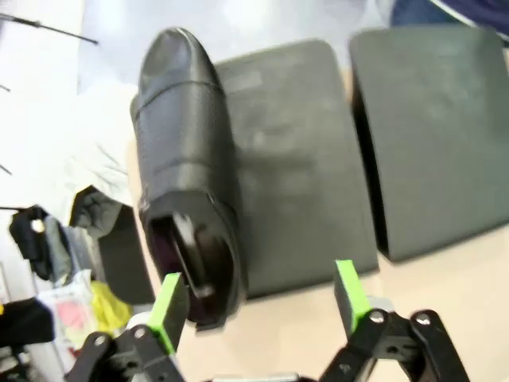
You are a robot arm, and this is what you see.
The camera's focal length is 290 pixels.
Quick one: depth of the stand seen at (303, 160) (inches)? Roughly 10.7in from the viewpoint.
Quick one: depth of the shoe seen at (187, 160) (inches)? Roughly 8.1in from the viewpoint.
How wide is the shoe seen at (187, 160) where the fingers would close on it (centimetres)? I'd say 7.9cm.
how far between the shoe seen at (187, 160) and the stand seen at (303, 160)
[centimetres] Around 11.6cm, point to point.
